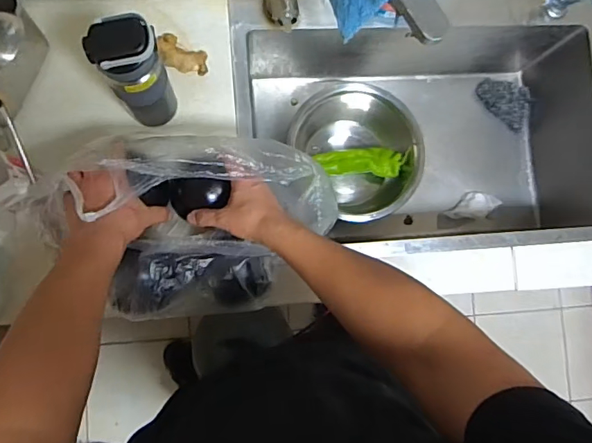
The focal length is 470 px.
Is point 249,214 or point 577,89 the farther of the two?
point 577,89

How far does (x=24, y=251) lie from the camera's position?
703mm

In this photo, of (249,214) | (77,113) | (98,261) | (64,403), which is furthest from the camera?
(77,113)

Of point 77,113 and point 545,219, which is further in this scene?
point 545,219

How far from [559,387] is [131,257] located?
5.587 feet

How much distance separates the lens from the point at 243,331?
111.3 centimetres

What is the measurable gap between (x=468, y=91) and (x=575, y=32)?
0.22 meters

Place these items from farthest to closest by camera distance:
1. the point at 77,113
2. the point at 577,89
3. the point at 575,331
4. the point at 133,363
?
1. the point at 575,331
2. the point at 133,363
3. the point at 577,89
4. the point at 77,113

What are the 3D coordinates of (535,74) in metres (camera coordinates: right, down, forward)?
(0.510, -0.314, 1.005)

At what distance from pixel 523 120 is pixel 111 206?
2.853 ft

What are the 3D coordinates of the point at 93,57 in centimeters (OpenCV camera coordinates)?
(-22.5, -18.4, 52.7)

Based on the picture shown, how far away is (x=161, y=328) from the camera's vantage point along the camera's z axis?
1.51m

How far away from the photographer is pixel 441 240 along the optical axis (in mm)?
784

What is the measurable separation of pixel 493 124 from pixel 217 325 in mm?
774

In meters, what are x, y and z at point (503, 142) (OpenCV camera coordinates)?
(0.453, -0.172, 1.029)

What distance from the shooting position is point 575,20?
859 mm

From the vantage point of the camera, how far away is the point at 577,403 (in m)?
1.74

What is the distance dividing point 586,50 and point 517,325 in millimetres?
1151

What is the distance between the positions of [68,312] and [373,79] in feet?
2.71

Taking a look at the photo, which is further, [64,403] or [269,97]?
[269,97]

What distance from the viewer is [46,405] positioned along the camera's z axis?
1.168ft

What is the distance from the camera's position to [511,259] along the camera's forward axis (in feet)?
2.62

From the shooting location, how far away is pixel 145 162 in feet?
1.92
